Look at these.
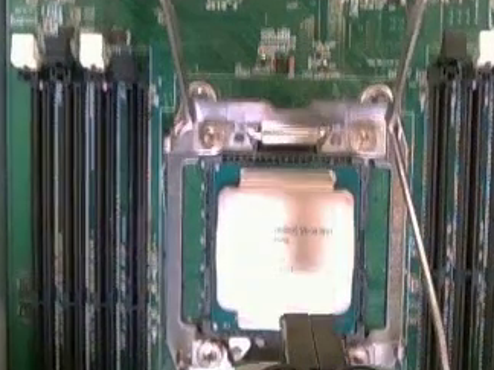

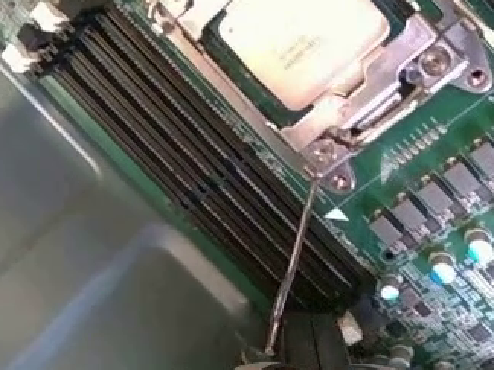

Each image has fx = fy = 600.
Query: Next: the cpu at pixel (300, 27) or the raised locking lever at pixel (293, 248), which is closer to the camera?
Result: The cpu
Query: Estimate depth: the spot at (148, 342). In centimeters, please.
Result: Approximately 19.8cm
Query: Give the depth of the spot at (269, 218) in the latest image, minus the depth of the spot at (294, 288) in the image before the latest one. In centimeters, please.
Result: 3.1cm
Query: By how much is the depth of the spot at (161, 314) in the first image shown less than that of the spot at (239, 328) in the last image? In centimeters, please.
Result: 3.6cm
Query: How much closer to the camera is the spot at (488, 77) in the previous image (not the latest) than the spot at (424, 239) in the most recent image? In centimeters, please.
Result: 3.4cm
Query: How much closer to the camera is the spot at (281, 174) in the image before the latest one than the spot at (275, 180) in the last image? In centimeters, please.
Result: 2.8cm
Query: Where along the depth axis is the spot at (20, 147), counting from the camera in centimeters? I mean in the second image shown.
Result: Approximately 20.4cm
